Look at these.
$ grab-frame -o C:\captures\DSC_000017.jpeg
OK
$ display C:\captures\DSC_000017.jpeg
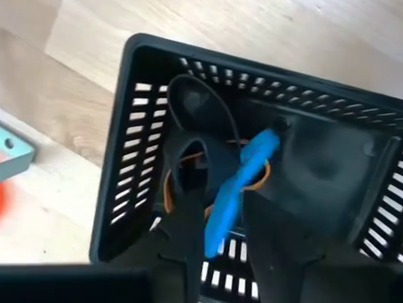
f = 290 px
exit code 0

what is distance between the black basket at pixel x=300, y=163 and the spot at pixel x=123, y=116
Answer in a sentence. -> As the crow flies, the black basket at pixel x=300, y=163 to the spot at pixel x=123, y=116 is 103 millimetres.
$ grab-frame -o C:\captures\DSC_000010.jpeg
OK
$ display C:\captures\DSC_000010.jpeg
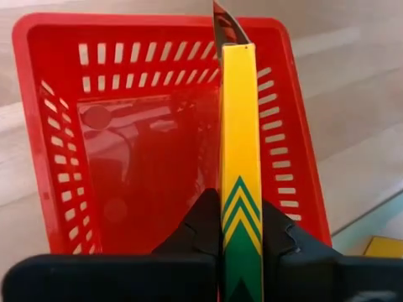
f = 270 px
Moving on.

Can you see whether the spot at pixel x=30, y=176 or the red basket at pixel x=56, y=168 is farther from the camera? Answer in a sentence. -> Of the spot at pixel x=30, y=176 and the red basket at pixel x=56, y=168, the one farther from the camera is the spot at pixel x=30, y=176.
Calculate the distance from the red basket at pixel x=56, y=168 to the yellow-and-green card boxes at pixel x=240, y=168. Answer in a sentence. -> The real-world distance between the red basket at pixel x=56, y=168 and the yellow-and-green card boxes at pixel x=240, y=168 is approximately 68 millimetres.
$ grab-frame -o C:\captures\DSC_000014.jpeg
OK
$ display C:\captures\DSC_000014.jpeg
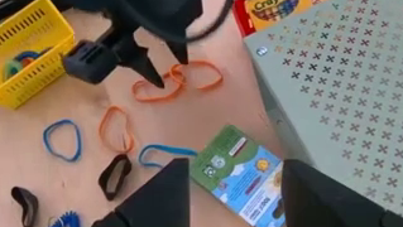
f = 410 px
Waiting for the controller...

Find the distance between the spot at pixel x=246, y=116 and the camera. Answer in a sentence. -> Looking through the camera, the spot at pixel x=246, y=116 is about 490 millimetres away.
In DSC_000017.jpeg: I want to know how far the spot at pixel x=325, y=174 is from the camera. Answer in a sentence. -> The spot at pixel x=325, y=174 lies at roughly 170 millimetres from the camera.
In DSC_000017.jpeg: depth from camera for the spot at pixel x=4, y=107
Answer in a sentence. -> Along the camera's viewing axis, the spot at pixel x=4, y=107 is 192 millimetres out.
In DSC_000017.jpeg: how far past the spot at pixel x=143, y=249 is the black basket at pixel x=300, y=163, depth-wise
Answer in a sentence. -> The black basket at pixel x=300, y=163 sits deeper in the scene than the spot at pixel x=143, y=249, by 108 millimetres.
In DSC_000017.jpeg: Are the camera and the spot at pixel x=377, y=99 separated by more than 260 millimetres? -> no
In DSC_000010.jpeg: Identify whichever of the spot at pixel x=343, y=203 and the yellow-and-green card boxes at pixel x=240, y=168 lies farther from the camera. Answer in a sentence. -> Between the yellow-and-green card boxes at pixel x=240, y=168 and the spot at pixel x=343, y=203, the one that lies farther from the camera is the spot at pixel x=343, y=203.
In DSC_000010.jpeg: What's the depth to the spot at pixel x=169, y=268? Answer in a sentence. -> The distance between the lens and the spot at pixel x=169, y=268 is 35 millimetres.
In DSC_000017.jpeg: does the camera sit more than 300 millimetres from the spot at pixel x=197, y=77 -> no
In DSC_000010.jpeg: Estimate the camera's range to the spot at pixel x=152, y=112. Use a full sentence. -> The distance from the camera to the spot at pixel x=152, y=112 comes out to 160 millimetres.
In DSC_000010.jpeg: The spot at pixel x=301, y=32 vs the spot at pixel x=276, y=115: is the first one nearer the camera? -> no
